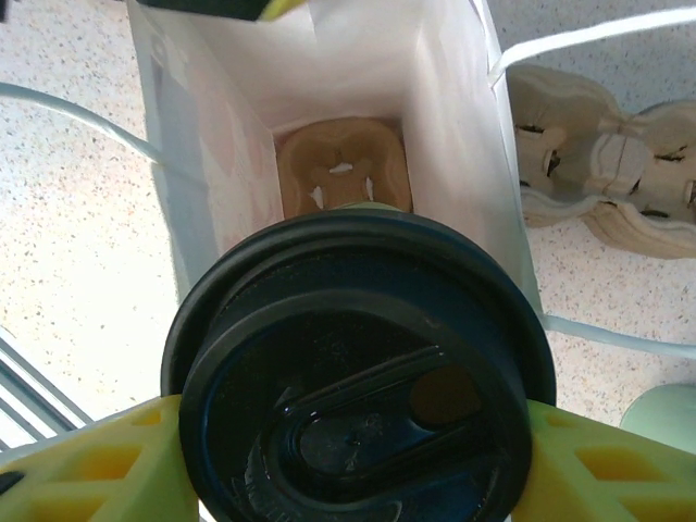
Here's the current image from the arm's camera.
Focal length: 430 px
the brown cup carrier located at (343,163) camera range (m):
0.36
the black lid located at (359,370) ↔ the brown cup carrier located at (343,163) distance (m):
0.30
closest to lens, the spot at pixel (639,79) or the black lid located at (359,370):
black lid located at (359,370)
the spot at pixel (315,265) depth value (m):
0.08
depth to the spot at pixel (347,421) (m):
0.08
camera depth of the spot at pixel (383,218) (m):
0.09
